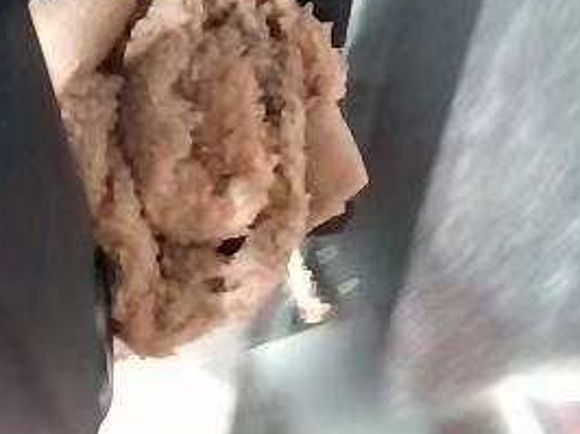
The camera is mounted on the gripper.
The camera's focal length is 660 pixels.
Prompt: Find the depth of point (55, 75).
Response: 77 millimeters from the camera.

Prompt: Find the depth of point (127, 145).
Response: 80 millimeters from the camera.

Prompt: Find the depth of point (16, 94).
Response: 59 millimeters from the camera.

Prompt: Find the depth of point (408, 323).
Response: 363 millimeters from the camera.

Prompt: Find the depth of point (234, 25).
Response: 83 millimeters from the camera.

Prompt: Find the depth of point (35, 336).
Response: 72 millimeters from the camera.

